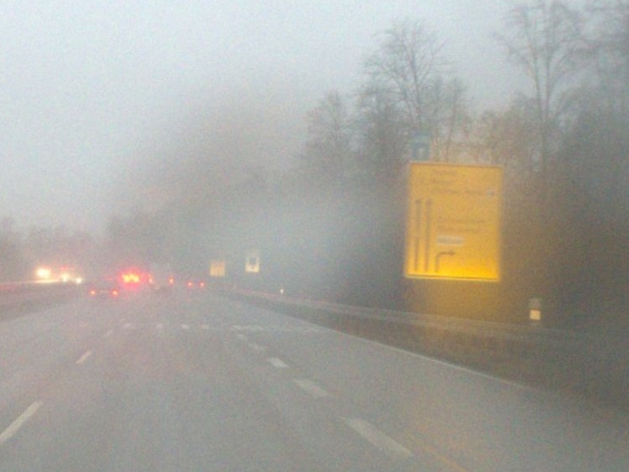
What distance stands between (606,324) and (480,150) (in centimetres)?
644

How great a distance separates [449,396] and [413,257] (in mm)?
4322

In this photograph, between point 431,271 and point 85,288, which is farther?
point 85,288

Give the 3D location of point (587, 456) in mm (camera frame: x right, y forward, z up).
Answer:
(8375, 42159, -6475)

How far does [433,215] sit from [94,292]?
34576 mm

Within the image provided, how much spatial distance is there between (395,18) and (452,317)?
912cm

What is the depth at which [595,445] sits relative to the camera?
4220 centimetres

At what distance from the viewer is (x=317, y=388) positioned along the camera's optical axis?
140 feet

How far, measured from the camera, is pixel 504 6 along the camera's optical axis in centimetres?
4257

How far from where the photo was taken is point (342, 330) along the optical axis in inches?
1697

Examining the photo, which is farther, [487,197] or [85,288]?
[85,288]

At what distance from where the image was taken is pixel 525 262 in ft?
141

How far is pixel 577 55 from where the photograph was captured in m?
42.6

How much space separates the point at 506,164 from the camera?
4307 cm

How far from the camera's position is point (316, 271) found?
42989 millimetres

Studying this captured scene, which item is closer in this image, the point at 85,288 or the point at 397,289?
the point at 397,289

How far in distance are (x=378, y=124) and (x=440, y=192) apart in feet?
9.26

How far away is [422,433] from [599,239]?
792 cm

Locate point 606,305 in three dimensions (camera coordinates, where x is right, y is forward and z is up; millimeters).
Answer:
(9012, 42566, -2055)

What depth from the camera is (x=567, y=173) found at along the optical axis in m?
42.8

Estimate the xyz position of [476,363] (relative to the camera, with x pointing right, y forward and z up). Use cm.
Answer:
(506, 4288, -384)
